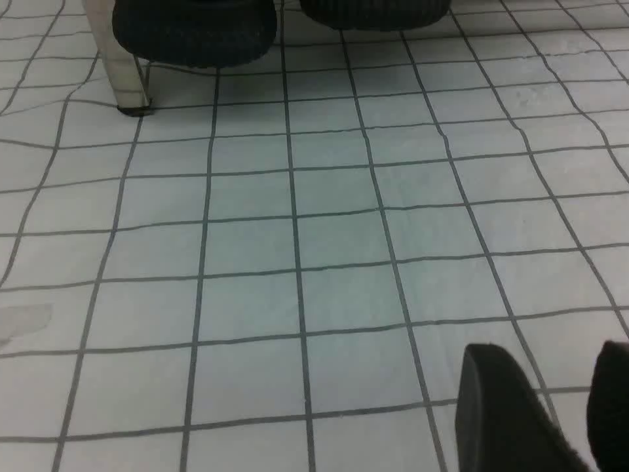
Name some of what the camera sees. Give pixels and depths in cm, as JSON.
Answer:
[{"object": "shelf leg", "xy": [113, 59], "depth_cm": 36.7}]

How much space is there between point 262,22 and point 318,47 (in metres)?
0.149

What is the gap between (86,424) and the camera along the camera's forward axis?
23.4cm

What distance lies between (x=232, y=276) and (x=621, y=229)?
0.202 m

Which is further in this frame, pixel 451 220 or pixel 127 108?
pixel 127 108

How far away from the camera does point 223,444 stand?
22.7cm

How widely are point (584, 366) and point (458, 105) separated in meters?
0.206

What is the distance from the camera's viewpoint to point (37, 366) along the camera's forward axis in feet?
0.832

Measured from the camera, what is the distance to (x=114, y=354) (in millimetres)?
258

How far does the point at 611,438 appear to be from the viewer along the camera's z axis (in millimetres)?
105

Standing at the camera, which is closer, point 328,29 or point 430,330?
point 430,330

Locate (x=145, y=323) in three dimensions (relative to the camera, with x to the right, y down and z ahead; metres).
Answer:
(-0.077, 0.040, 0.269)

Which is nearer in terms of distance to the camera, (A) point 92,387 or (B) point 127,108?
(A) point 92,387

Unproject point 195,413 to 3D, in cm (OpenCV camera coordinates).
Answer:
(-4.8, 7.1, 23.7)

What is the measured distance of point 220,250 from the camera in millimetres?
303

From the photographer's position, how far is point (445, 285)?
0.928 feet

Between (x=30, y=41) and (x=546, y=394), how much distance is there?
0.457 metres

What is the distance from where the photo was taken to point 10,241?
0.310m
